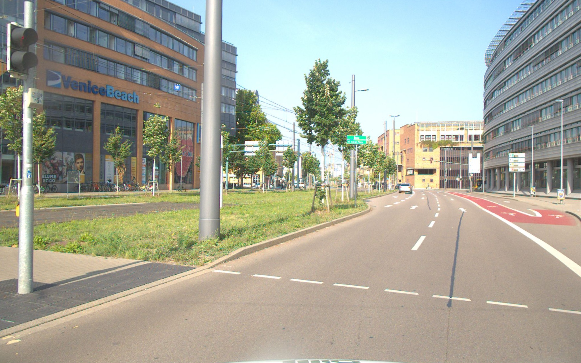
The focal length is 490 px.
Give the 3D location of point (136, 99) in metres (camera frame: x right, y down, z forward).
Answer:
(-21.21, -9.99, 65.27)

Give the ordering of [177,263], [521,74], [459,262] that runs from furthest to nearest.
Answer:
[521,74], [459,262], [177,263]

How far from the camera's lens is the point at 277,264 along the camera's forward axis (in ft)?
28.3

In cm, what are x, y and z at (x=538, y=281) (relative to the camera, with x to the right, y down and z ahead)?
(392, 158, 789)

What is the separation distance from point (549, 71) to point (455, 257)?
56826 mm

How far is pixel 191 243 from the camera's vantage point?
10273mm

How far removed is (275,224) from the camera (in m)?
14.6

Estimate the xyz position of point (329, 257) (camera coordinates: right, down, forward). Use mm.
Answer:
(675, 1476, 9536)

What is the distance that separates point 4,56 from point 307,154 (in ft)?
240

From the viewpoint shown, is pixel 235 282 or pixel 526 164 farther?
pixel 526 164

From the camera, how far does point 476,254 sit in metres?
10.6

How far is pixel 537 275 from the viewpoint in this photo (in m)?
8.37

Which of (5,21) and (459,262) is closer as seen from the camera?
(5,21)

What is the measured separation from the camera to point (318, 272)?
26.8 ft

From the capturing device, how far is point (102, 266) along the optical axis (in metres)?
7.89

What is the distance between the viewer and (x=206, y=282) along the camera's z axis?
7076 millimetres

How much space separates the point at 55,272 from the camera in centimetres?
728

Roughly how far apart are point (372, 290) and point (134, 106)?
6332 centimetres

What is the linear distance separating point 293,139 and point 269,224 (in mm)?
57859

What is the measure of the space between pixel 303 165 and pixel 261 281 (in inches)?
2846

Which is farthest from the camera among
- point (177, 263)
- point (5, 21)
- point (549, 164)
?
point (549, 164)

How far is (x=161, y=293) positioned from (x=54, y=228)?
8.68 m

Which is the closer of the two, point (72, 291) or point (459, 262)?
point (72, 291)
